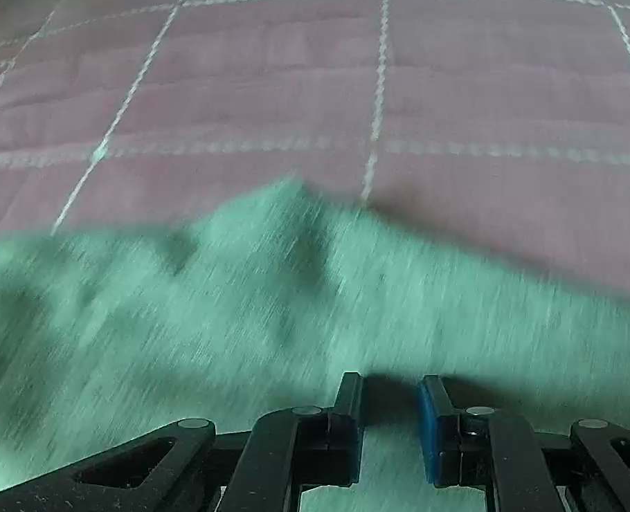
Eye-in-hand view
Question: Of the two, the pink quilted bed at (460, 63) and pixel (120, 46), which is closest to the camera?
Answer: the pink quilted bed at (460, 63)

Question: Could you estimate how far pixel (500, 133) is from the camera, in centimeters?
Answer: 23.2 centimeters

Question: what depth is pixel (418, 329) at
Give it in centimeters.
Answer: 16.1 centimeters

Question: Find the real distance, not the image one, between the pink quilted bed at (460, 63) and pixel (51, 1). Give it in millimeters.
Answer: 433 millimeters

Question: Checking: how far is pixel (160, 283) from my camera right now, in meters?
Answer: 0.188 meters

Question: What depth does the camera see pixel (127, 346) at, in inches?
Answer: 6.9 inches

